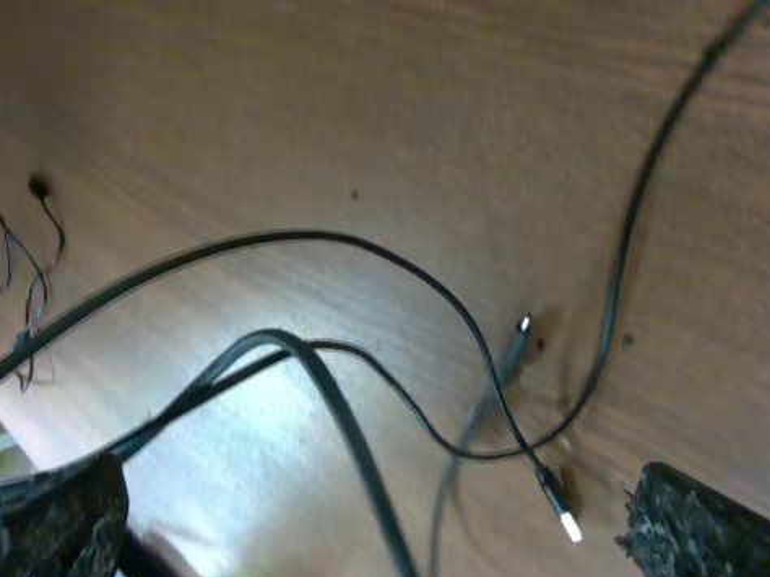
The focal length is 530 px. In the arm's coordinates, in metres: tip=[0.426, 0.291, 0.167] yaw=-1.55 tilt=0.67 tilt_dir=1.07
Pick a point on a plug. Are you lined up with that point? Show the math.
Plug: at (554, 490)
Going straight down, the gripper lands at: (605, 333)
Error right in the image ≈ -0.020 m
Error up in the image ≈ -0.079 m
Image right, in the arm's axes = (cos(yaw), sin(yaw)) = (cos(-1.55), sin(-1.55)) = (0.021, -1.000)
Image up, in the arm's axes = (-sin(yaw), cos(yaw)) = (1.000, 0.021)
Move = error right × image right + error up × image up = -0.020 × (0.021, -1.000) + (-0.079) × (1.000, 0.021) = (-0.079, 0.018) m
New position = tip + move = (0.426, 0.291) + (-0.079, 0.018) = (0.347, 0.309) m
Length of the move = √((-0.079)² + 0.018²) = 0.081 m
Lined up (within 0.02 m)? 0.081 ≥ 0.02, so no
